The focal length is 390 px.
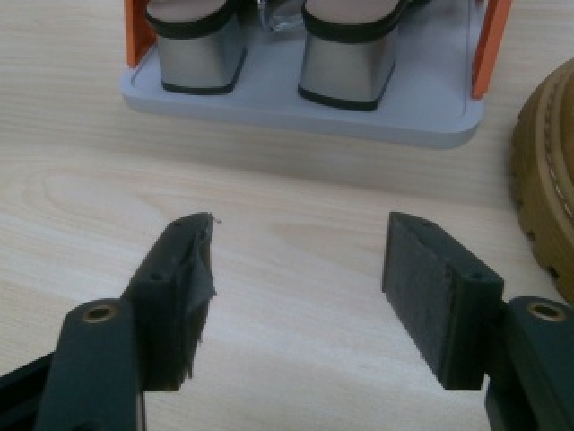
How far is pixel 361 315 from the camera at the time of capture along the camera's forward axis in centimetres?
18.1

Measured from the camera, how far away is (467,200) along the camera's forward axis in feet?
0.69

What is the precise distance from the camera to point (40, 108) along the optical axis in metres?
0.28

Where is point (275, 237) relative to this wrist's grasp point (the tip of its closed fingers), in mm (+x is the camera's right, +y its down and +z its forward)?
(-8, 5, 94)

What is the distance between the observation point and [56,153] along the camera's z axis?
0.26 meters

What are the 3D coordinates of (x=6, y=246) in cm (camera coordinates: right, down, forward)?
(-16.4, 1.8, 21.6)

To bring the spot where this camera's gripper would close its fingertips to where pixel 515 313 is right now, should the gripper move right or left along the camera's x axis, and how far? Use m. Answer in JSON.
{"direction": "right", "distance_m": 0.037}

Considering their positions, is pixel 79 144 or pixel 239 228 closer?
pixel 239 228

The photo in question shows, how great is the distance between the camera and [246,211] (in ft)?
0.71

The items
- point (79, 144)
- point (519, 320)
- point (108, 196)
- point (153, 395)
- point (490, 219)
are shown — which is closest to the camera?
point (519, 320)

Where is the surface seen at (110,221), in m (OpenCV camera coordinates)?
(-0.103, 0.004, 0.221)

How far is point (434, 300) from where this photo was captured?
0.264 feet

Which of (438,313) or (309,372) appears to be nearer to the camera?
(438,313)

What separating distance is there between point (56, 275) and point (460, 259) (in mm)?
204

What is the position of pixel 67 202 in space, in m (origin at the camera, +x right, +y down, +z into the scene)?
(-0.135, -0.008, 0.231)

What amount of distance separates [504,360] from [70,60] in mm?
367

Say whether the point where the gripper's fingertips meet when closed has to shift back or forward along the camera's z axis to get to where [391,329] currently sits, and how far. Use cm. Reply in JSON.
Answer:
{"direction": "forward", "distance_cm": 6.4}

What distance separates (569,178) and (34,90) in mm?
354

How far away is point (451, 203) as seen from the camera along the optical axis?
21.0 centimetres

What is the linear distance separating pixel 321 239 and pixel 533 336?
0.14m

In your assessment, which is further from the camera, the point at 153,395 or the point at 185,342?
the point at 153,395

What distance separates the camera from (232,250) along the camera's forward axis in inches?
8.06

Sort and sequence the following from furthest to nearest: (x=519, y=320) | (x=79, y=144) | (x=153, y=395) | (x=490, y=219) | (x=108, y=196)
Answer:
(x=79, y=144) > (x=108, y=196) > (x=490, y=219) > (x=153, y=395) > (x=519, y=320)

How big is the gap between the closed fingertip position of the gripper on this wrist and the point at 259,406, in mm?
90

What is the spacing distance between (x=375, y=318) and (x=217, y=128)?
6.09 inches

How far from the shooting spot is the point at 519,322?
0.07 metres

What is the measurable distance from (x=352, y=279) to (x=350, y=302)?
0.01 m
